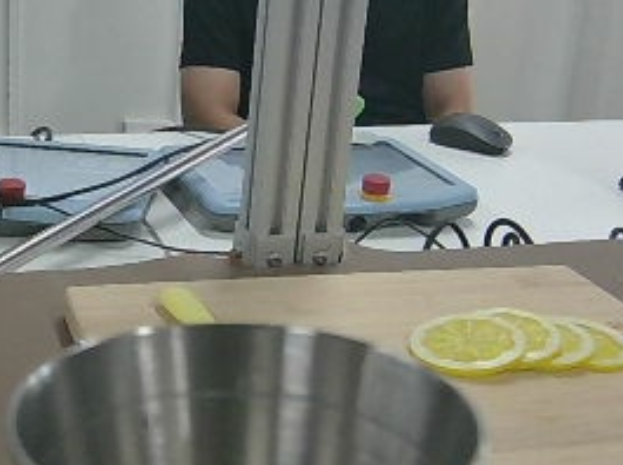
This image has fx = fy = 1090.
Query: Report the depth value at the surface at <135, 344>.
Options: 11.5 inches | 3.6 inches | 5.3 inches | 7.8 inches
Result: 5.3 inches
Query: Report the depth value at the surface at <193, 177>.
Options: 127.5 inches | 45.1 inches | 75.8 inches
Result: 45.1 inches
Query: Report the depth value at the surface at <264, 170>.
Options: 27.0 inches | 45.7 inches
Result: 27.0 inches
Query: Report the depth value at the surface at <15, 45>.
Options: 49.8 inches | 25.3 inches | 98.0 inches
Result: 98.0 inches
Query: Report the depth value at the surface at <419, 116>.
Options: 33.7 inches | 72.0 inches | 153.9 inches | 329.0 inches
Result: 72.0 inches
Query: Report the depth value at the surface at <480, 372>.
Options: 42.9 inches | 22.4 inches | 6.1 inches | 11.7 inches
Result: 22.4 inches
